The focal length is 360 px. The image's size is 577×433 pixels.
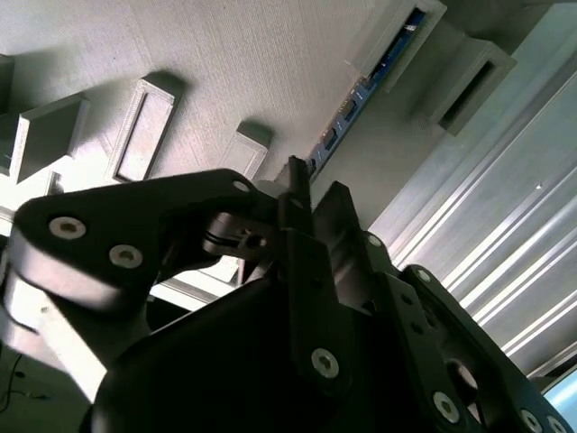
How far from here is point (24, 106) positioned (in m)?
0.17

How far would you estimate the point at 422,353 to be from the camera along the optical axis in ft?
0.25

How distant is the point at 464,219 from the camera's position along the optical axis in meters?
0.20

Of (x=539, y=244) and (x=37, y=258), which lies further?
(x=539, y=244)

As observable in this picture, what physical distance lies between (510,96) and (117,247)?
0.18 m

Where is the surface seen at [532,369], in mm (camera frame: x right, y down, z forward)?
(184, 117, 266)

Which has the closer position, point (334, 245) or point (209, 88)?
point (334, 245)

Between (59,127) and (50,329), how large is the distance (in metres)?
0.13

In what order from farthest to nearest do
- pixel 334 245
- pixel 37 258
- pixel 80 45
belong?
pixel 80 45 > pixel 334 245 > pixel 37 258

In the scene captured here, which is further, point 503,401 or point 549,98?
point 549,98

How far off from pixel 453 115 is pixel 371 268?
0.08 metres

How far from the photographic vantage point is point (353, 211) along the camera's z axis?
0.458 ft

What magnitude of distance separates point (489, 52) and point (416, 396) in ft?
0.42

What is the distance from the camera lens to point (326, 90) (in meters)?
0.17

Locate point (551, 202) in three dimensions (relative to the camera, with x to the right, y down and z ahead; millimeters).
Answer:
(148, -6, 198)

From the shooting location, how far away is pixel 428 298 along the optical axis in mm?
114

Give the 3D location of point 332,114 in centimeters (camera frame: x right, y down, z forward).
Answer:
(2.1, -4.8, 17.1)

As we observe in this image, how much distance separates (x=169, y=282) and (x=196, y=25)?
15.8 cm

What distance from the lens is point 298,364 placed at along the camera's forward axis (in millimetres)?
63

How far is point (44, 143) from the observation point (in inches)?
6.16

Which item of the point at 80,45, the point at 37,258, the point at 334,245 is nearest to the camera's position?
the point at 37,258

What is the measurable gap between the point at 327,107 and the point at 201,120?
61mm

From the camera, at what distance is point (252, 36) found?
154mm
